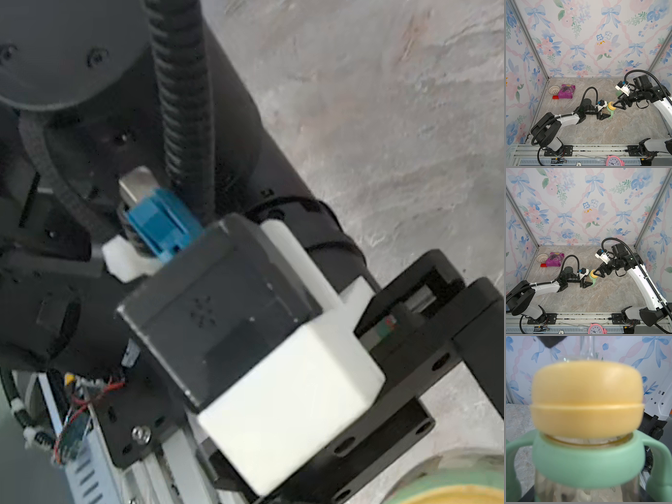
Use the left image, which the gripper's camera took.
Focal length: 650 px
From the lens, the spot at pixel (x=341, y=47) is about 60.7 centimetres away.
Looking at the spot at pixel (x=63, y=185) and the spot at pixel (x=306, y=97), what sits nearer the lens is the spot at pixel (x=63, y=185).
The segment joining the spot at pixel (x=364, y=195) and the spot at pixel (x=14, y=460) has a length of 37.2 centimetres.
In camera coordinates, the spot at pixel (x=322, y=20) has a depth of 63.4 centimetres.
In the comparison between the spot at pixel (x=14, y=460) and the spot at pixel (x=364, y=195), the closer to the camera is the spot at pixel (x=364, y=195).
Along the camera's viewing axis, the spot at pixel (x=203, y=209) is 16.9 centimetres out.
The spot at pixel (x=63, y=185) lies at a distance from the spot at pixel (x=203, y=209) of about 5.4 centimetres.
